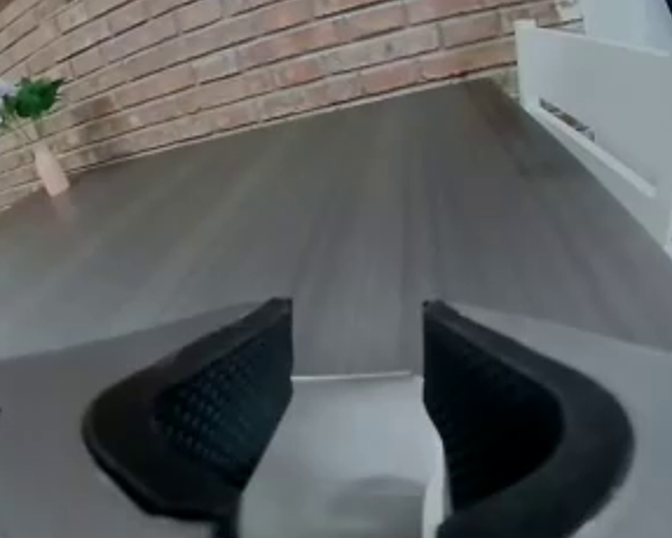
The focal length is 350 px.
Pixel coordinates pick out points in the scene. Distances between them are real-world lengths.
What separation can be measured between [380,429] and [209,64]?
752 millimetres

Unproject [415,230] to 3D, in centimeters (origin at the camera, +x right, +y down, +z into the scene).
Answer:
(6.1, -2.8, 27.2)

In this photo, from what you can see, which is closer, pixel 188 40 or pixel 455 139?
pixel 455 139

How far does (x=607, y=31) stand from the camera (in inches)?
16.14

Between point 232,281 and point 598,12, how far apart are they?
712 mm

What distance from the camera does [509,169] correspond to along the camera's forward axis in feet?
0.955

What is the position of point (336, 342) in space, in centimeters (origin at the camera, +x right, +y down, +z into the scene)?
(0.0, 4.3, 21.3)

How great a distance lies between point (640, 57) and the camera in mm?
196

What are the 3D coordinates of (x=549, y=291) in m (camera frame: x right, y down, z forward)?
(0.117, 0.019, 0.187)

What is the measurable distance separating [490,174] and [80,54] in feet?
3.214

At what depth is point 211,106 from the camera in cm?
70.9

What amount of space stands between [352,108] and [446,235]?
46.7 centimetres

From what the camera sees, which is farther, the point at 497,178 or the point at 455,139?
the point at 455,139

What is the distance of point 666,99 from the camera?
18.5cm

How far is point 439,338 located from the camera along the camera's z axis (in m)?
0.098

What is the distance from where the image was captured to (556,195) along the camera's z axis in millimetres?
242

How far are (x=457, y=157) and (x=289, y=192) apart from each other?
0.191 m

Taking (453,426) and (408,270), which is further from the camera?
(408,270)

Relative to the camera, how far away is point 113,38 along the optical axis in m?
0.634

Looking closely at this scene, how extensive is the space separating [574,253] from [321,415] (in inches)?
6.68

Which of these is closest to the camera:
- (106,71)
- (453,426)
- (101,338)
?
(453,426)

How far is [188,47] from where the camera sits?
0.627 metres

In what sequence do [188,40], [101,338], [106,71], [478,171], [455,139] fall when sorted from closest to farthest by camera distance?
[101,338] → [478,171] → [455,139] → [188,40] → [106,71]
